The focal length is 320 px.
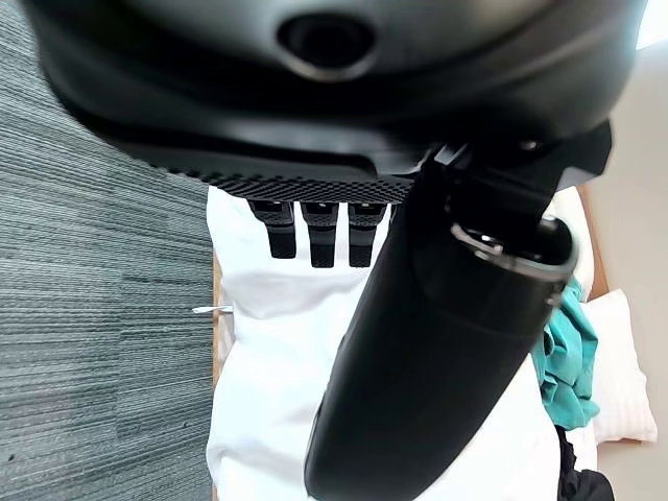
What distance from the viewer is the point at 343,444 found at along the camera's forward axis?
0.084 meters

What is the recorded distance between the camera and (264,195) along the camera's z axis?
10.0 centimetres

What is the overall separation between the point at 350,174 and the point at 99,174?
2.713ft

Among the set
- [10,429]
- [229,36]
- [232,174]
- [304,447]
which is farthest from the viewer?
[10,429]

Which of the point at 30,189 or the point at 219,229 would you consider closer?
the point at 219,229

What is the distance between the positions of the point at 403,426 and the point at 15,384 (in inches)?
29.81

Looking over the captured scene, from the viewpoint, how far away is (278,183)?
80 mm

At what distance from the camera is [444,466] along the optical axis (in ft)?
0.262

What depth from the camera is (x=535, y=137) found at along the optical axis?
53 millimetres

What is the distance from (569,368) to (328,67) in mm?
439

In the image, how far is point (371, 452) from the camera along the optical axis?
0.081 m

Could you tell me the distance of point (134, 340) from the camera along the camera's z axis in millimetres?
677

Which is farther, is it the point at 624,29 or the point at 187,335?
the point at 187,335

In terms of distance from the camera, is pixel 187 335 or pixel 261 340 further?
pixel 187 335

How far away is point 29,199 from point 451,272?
2.687 feet

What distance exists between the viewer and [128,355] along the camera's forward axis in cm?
66.4

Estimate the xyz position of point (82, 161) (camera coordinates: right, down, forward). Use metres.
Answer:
(-0.554, -0.210, 0.656)

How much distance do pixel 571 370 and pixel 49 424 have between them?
2.714ft

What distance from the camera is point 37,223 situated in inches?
23.21

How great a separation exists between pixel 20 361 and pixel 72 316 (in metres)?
0.103

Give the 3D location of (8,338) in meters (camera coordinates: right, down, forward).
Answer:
(-0.585, 0.131, 0.534)

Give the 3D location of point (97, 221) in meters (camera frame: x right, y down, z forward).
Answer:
(-0.525, -0.085, 0.659)

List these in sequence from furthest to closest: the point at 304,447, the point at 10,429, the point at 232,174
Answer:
1. the point at 10,429
2. the point at 304,447
3. the point at 232,174
